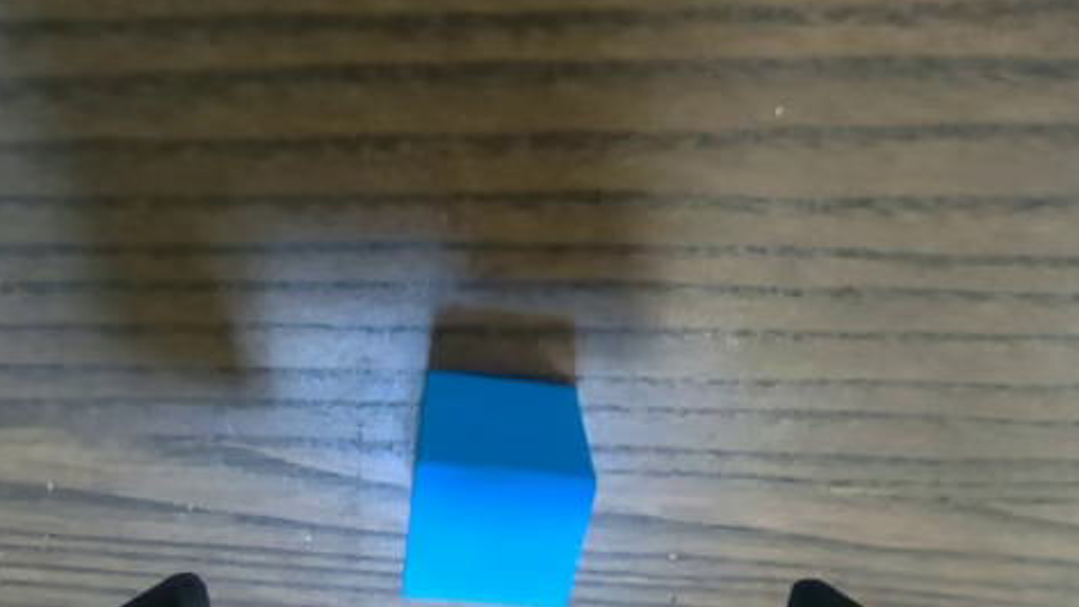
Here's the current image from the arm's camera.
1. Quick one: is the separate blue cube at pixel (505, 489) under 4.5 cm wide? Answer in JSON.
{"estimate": true}
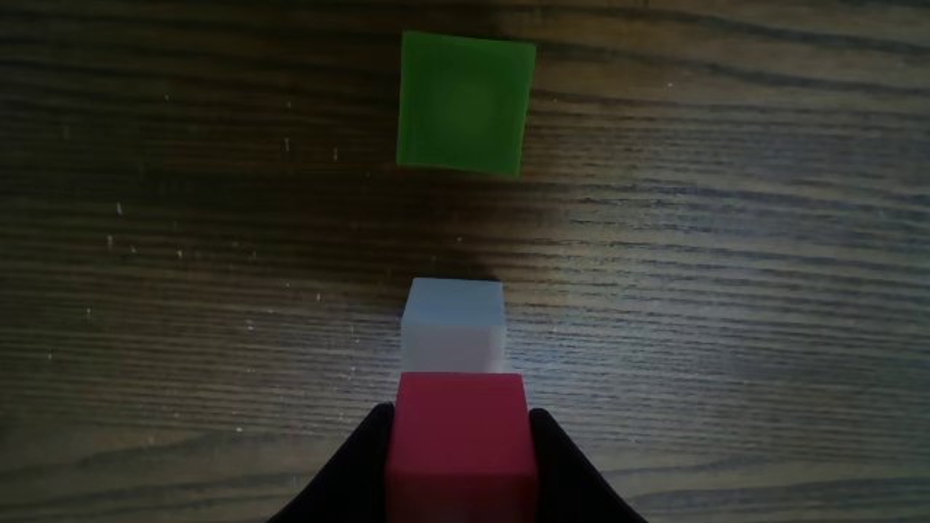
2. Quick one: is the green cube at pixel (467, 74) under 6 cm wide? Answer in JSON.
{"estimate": true}
